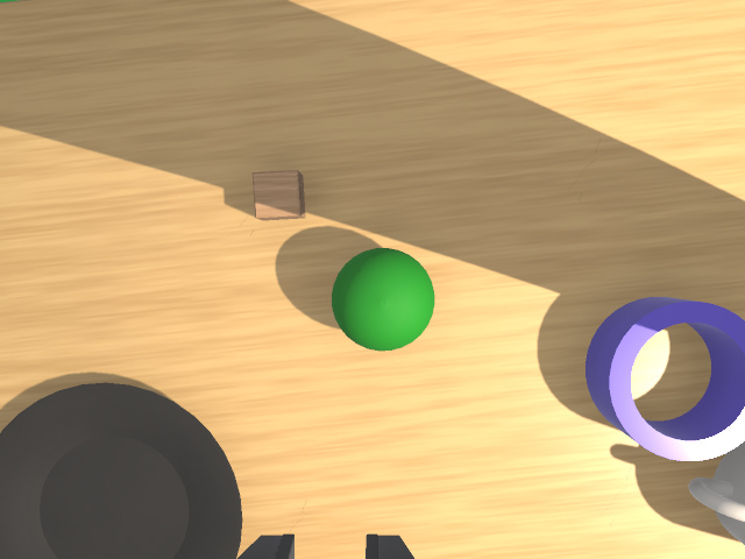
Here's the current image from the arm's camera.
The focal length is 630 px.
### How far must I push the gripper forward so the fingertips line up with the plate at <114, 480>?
approx. 31.4 centimetres

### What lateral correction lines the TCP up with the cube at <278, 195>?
left by 5.6 centimetres

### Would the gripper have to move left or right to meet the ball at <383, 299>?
right

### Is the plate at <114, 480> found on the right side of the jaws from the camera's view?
nope

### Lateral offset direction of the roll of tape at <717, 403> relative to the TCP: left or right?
right

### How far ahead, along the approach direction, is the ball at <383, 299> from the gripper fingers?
approx. 25.2 centimetres

